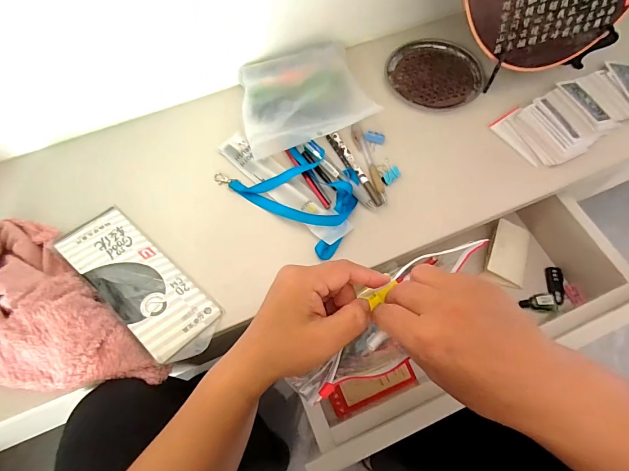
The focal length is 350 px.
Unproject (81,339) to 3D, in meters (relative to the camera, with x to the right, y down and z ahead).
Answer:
(-0.247, 0.111, 0.371)

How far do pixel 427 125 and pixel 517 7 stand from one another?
0.174m

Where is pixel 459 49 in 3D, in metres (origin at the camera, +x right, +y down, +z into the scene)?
(0.238, -0.305, 0.574)

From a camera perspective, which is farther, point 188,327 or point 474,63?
point 474,63

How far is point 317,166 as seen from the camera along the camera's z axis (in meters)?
0.476

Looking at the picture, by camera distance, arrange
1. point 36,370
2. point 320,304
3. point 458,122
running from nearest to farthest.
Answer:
point 320,304 < point 36,370 < point 458,122

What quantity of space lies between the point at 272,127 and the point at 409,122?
204mm

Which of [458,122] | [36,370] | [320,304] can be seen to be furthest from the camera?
[458,122]

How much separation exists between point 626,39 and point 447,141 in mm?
397

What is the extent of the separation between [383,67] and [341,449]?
53.3 centimetres

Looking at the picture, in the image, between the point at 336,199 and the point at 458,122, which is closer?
the point at 336,199

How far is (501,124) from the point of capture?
1.682 ft

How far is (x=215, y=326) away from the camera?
0.397 metres

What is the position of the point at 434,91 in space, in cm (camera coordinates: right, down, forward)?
(18.3, -22.1, 53.7)

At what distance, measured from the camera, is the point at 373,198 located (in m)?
0.453

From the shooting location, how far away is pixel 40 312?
37.5 centimetres

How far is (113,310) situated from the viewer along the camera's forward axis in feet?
1.292

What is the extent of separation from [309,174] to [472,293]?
295 millimetres

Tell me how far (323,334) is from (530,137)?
0.445 metres

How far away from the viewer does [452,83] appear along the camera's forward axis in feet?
1.780

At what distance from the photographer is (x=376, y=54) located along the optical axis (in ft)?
1.836

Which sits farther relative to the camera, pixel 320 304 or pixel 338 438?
pixel 338 438

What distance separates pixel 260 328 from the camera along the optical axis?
25.4 cm
